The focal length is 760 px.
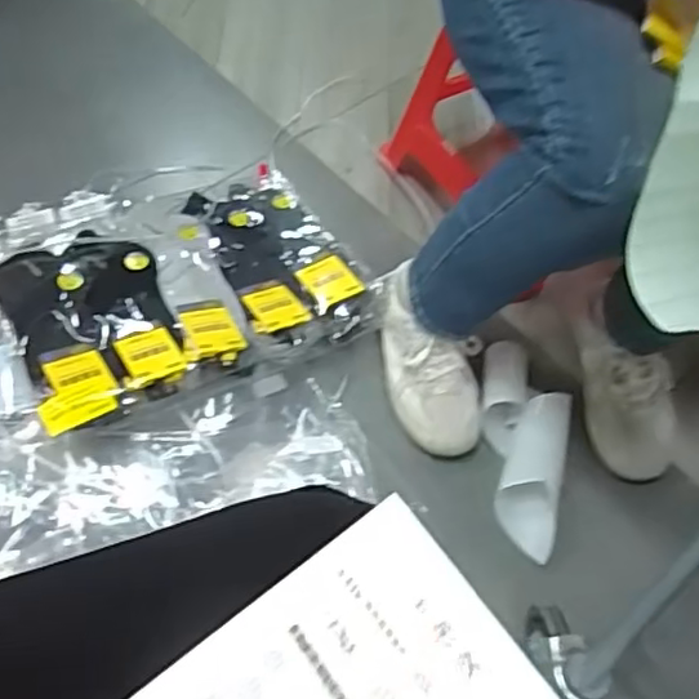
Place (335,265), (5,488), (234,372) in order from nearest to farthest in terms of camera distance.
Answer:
(5,488), (234,372), (335,265)

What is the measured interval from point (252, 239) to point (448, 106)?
1.306 feet

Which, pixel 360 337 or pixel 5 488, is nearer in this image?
pixel 5 488

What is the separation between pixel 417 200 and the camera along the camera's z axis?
1078 millimetres

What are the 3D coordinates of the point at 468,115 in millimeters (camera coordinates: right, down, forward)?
(179, -373, 1194)

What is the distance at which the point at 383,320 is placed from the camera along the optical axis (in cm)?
92.5

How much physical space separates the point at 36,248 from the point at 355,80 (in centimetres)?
80.0

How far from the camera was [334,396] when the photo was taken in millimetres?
894

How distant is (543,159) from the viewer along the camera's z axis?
0.61 metres

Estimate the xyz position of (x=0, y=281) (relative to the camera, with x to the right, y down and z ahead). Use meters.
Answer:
(-0.396, -0.079, 0.808)

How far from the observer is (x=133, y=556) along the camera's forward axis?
389 mm

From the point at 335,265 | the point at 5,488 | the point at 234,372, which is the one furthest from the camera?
the point at 335,265

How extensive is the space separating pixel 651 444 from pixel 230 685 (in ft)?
2.42

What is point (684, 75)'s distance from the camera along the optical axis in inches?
19.69

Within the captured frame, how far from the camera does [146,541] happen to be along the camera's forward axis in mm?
391

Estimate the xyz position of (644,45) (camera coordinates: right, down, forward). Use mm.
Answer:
(213, -227, 574)

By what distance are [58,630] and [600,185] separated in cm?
46.0

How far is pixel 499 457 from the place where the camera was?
35.21 inches

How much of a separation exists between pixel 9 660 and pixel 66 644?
2.8 cm

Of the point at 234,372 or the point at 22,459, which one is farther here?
the point at 234,372

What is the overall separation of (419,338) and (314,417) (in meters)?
0.15

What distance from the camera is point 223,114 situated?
1220mm

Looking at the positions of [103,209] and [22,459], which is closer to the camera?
[22,459]
